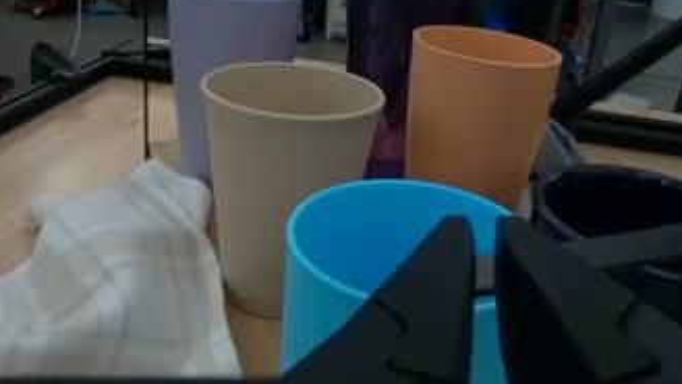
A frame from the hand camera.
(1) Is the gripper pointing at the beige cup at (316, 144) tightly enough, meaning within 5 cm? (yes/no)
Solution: No
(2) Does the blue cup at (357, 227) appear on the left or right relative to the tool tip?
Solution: Left
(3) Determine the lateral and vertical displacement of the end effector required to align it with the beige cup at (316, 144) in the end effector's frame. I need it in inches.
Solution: Left 2.4 in, then down 1.8 in
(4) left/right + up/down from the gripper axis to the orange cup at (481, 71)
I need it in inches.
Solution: Right 0.4 in, then down 0.9 in
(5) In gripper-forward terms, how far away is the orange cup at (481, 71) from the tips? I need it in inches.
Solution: 8.2 in
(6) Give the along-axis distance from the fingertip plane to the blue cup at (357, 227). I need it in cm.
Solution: 13.7 cm
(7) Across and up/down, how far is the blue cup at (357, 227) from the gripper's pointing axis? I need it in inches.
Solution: Left 1.6 in, then down 2.6 in
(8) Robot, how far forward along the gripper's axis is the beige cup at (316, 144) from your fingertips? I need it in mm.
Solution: 170 mm
